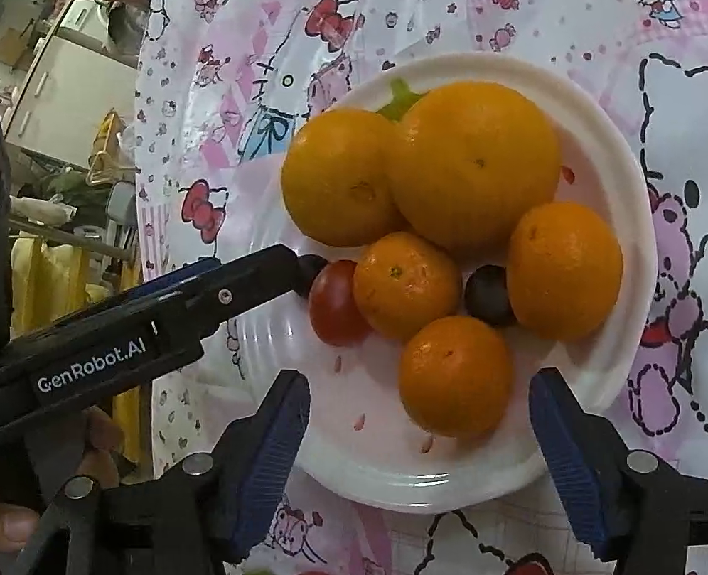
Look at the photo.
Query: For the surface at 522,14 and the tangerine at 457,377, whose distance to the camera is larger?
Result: surface at 522,14
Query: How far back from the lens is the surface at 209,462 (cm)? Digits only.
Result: 8.1
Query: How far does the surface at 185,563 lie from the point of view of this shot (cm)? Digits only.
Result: 5.6
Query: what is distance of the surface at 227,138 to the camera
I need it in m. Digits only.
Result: 0.301
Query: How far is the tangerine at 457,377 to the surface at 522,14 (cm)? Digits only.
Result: 16.8
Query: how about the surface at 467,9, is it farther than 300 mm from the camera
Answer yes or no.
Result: no
